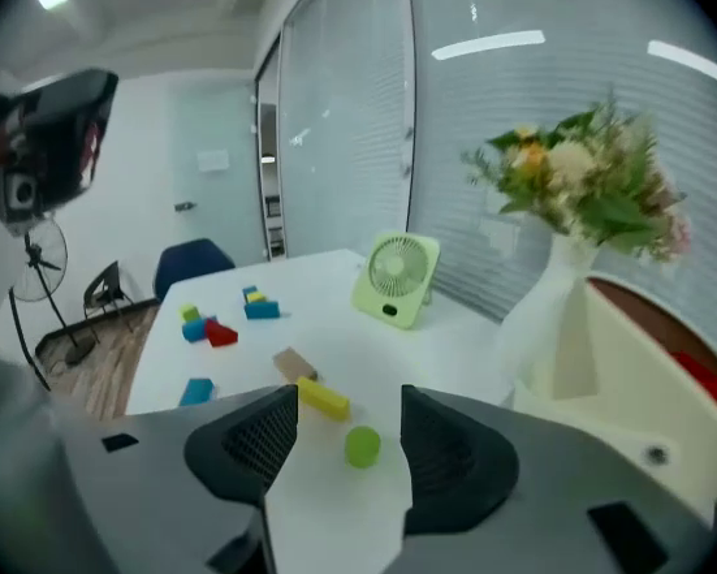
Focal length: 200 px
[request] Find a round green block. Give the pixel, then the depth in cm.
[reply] (362,447), 13.8 centimeters
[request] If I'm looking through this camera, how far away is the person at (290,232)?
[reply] I'd need a view that shows the person, and this one doesn't.
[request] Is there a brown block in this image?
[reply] yes
